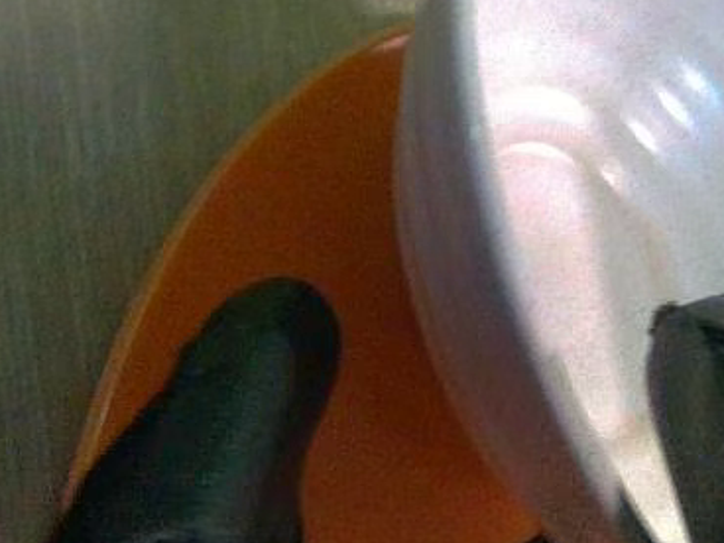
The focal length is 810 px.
### Which is nearer to us in this shot, the bowl at (669, 227) or the surface at (24, 30)? Use a full sentence.
Measured from the camera, the closer of the bowl at (669, 227) and the surface at (24, 30) is the surface at (24, 30).

### Which is nearer to us in this shot, the surface at (111, 266) or the surface at (622, 225)? Use a full sentence.
Measured from the camera, the closer of the surface at (111, 266) and the surface at (622, 225) is the surface at (111, 266).

### Which is nearer to us in this shot, the surface at (205, 146) or the surface at (392, 0)? Use a full sentence.
Measured from the camera, the closer of the surface at (205, 146) and the surface at (392, 0) is the surface at (205, 146).

